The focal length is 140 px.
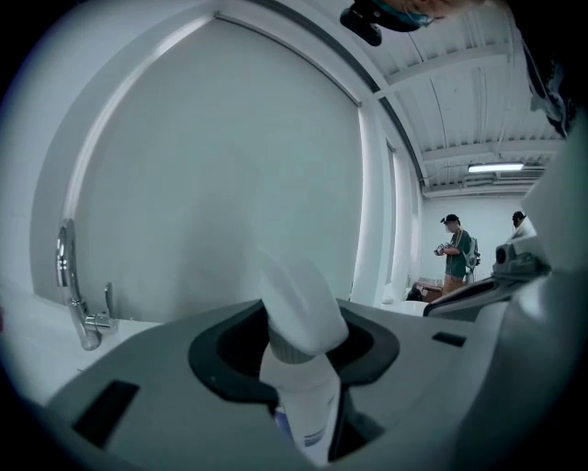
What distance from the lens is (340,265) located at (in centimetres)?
92.7

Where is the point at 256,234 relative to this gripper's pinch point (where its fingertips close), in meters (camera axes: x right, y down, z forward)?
(-0.167, -0.057, 0.453)

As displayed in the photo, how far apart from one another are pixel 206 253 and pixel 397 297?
7.200ft

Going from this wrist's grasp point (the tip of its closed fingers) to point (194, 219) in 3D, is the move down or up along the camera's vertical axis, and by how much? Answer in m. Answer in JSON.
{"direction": "up", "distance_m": 0.108}

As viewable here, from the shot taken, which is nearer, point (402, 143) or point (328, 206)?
point (328, 206)

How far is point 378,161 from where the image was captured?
0.993 m

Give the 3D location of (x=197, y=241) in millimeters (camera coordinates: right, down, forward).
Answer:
(-343, 22, 428)

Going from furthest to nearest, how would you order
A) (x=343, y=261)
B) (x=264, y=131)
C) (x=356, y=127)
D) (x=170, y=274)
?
(x=356, y=127), (x=343, y=261), (x=264, y=131), (x=170, y=274)

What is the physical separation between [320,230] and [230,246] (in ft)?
1.616

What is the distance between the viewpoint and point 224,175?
47.2 centimetres

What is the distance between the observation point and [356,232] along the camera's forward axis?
3.378 feet

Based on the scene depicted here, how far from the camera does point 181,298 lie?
0.389 m

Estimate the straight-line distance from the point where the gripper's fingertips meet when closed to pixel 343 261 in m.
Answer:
0.910

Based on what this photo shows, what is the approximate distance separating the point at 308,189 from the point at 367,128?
3.493 ft

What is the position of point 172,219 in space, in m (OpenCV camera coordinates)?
(-0.411, -0.053, 0.374)

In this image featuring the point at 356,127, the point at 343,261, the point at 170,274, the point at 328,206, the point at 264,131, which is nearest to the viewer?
the point at 170,274

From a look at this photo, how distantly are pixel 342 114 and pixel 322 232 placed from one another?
1.048m

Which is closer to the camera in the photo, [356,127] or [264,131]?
[264,131]

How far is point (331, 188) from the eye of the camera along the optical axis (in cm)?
83.6

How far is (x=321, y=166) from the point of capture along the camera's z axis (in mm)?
777

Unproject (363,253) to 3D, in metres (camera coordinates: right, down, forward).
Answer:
(0.546, 0.147, 1.037)

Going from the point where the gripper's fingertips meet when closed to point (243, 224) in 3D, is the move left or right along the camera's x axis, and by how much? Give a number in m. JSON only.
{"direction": "left", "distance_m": 0.211}

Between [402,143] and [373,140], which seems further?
[402,143]

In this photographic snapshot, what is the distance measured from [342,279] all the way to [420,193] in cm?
330.8

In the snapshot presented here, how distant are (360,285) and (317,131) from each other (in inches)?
45.92

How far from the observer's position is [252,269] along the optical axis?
1.823 ft

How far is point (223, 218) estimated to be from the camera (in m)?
0.482
